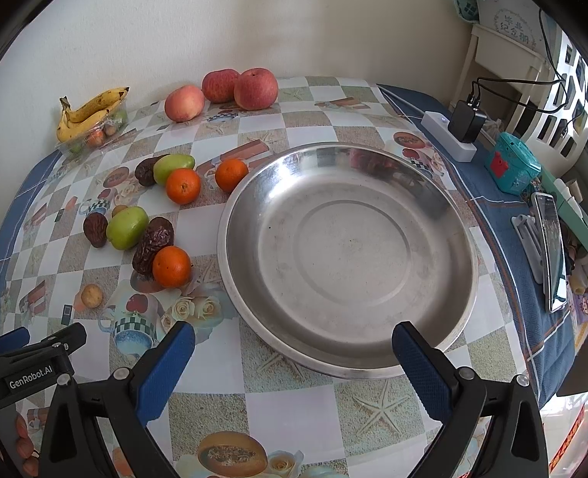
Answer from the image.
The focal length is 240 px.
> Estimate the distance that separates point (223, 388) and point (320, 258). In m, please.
0.14 m
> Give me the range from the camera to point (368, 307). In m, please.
0.18 m
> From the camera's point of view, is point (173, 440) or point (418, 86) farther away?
Point (418, 86)
